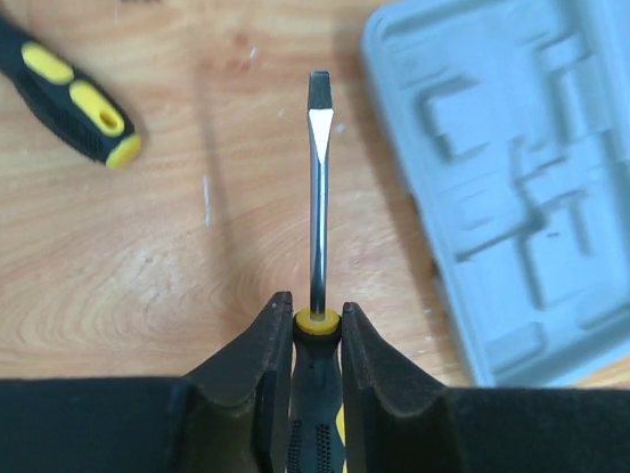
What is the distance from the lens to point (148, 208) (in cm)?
19.8

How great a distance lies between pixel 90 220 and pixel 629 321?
27.8 centimetres

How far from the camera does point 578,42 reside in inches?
8.53

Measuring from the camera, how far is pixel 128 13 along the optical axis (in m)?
0.190

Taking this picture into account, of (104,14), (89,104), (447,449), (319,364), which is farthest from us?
(104,14)

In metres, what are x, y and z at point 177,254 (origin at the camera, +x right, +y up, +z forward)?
(-0.062, -0.008, 0.202)

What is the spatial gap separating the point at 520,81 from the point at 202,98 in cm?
15.4

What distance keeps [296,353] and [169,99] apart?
0.129 metres

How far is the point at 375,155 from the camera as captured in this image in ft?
0.711

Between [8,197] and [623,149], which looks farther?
[623,149]

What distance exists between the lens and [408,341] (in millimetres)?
228

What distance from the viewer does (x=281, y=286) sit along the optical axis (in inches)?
8.37

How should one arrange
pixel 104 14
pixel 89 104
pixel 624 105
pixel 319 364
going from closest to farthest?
pixel 319 364
pixel 89 104
pixel 104 14
pixel 624 105

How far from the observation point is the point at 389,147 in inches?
8.57

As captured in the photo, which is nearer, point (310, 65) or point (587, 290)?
point (310, 65)

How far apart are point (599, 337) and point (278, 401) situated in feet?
0.744

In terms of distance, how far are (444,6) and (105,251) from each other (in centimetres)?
18.3

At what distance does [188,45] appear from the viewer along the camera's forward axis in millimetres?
196

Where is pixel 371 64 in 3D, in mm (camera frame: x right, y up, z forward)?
(24, 72, 189)

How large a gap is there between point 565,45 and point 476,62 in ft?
0.149

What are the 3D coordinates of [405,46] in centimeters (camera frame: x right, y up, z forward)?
(4.2, 8.8, 20.8)

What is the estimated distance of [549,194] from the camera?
22.2cm

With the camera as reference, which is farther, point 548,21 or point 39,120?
point 548,21
